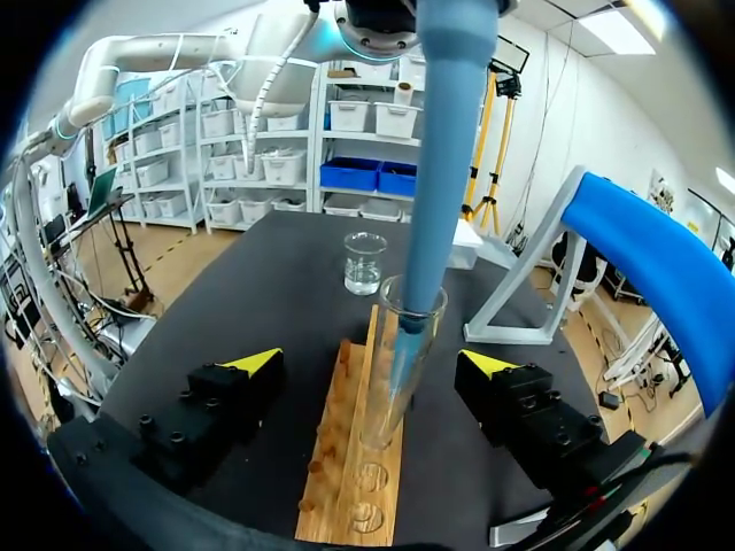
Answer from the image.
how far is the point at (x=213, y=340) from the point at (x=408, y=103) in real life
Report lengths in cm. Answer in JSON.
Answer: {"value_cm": 162.0}
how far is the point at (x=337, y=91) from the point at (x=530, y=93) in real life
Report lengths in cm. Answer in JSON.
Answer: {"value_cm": 182.1}
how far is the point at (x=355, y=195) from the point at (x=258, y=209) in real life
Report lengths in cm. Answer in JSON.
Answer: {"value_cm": 86.2}
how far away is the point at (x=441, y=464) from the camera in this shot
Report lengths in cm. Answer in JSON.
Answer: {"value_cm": 17.4}
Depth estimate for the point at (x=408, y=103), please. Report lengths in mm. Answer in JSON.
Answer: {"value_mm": 1301}
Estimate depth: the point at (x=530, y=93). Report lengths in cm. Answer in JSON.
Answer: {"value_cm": 148.1}
